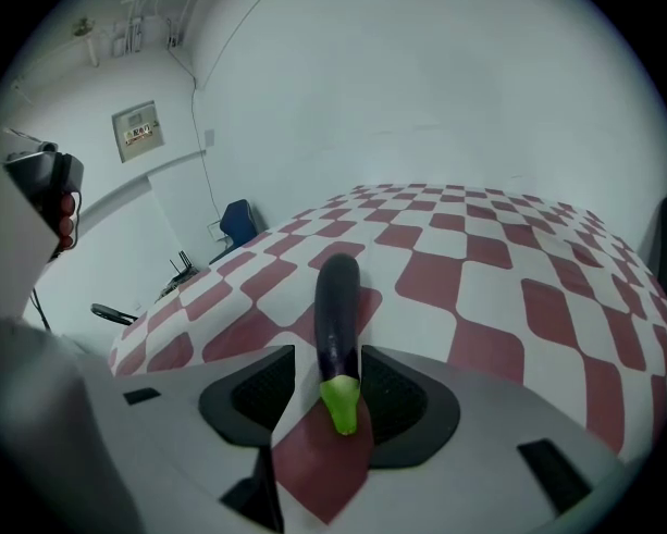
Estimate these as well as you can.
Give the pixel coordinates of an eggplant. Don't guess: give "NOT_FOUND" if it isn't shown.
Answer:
[336, 309]
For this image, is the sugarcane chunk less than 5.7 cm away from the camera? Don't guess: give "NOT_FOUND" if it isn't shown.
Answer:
NOT_FOUND
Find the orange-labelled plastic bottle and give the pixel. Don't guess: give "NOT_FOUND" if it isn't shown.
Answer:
NOT_FOUND
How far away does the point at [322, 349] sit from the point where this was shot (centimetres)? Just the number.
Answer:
10.4
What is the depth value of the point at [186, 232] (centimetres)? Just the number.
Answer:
139.7
